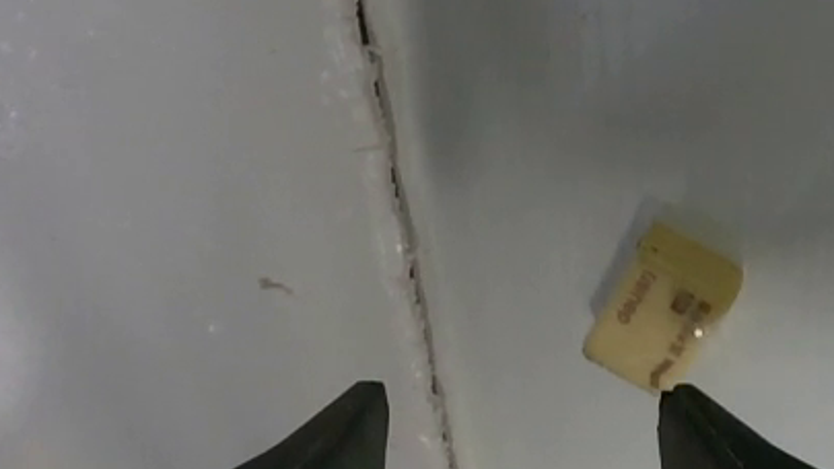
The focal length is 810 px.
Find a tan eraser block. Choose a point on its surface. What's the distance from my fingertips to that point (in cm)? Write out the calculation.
Where the fingertips would meet: pixel (520, 401), depth ≈ 14.9 cm
Tan eraser block: pixel (678, 289), depth ≈ 16.5 cm
Forward = object depth - fingertip depth = 16.5 - 14.9 = 1.6 cm
Right of the fingertips ≈ 3.2 cm
Down from the fingertips ≈ -2.0 cm
Distance = √(forward² + right² + down²) = √(1.6² + 3.2² + (-2.0)²) = 4.1 cm
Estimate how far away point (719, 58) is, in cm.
14.6
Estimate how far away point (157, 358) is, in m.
0.251
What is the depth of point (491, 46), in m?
0.161
